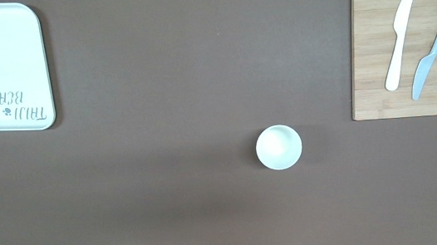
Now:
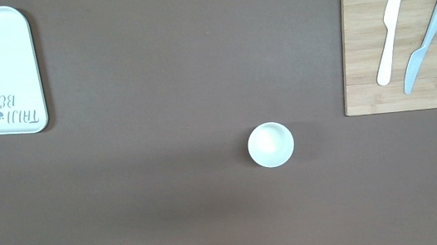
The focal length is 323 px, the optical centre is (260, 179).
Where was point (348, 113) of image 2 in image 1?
[355, 117]
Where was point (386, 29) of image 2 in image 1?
[396, 35]
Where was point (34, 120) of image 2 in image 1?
[41, 117]
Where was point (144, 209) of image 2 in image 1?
[149, 209]
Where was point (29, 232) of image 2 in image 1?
[33, 229]
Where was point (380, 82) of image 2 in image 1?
[388, 88]
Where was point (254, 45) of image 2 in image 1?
[264, 47]
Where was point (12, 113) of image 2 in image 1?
[20, 109]
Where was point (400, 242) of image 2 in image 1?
out of view
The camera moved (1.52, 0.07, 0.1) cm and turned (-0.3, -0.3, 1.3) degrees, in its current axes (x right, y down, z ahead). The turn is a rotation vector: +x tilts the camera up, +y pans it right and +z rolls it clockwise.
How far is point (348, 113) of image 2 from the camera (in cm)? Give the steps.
In image 1: (355, 117)
Lens distortion: small
Corrected for the turn = (355, 117) rotated by (0.3, 0.3, -1.3) degrees = (355, 113)
Disparity in x = 355 - 348 = 7 px, too small to triangulate
Depth: about 59.4 cm
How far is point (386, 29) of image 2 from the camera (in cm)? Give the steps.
In image 1: (396, 35)
Lens distortion: small
Corrected for the turn = (396, 35) rotated by (0.3, 0.3, -1.3) degrees = (395, 30)
Disparity in x = 395 - 386 = 9 px, too small to triangulate
Depth: about 55.8 cm
